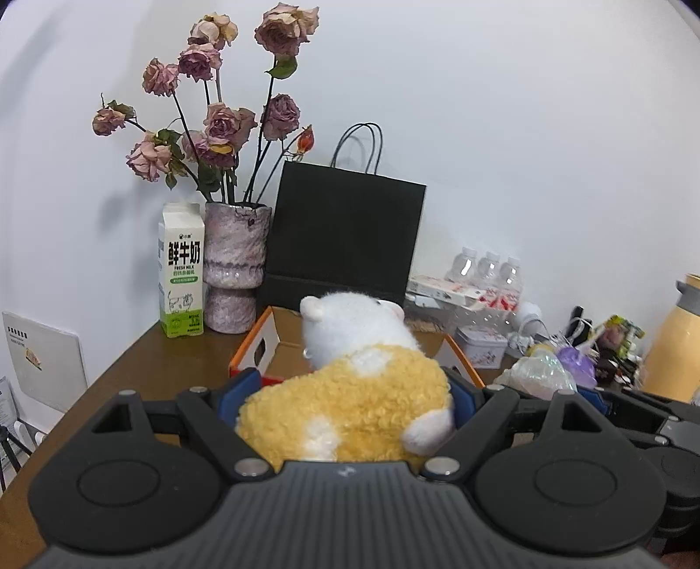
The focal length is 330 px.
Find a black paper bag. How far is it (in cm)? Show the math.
Position in the image: (346, 237)
Edges: (268, 235), (411, 263)
Size in the image = √((411 - 268)² + (263 - 235)²) = 146 px
Real size ≈ 25.3 cm
Depth = focal length × real size / size in the image = 330 × 25.3 / 146 = 57.2 cm
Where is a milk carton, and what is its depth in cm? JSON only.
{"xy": [182, 272], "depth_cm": 50.2}
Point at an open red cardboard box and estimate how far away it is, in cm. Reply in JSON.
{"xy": [280, 346], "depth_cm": 56.9}
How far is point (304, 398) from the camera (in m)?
0.104
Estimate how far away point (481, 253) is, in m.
0.697
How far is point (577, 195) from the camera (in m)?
0.672
